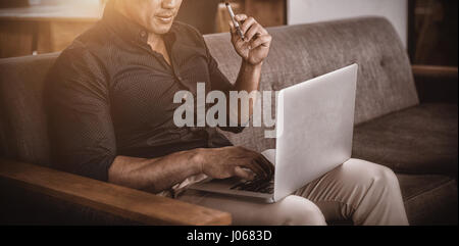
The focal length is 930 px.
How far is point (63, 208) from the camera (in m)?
2.21
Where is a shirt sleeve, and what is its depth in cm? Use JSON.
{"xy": [80, 115], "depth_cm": 229.6}
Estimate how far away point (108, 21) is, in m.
2.48
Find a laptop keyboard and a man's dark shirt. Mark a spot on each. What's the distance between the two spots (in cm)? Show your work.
Laptop keyboard: at (256, 186), depth: about 236.8 cm
Man's dark shirt: at (126, 95), depth: about 244.1 cm
Gap in the image plane: about 41.2 cm
Depth gap = 244.1 - 236.8 = 7.3 cm
Total distance = sqrt(gap in the image plane^2 + depth gap^2) = sqrt(41.2^2 + 7.3^2) = 41.8 cm
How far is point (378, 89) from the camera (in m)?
3.70
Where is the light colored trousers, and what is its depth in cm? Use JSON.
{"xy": [321, 200], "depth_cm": 250.8}
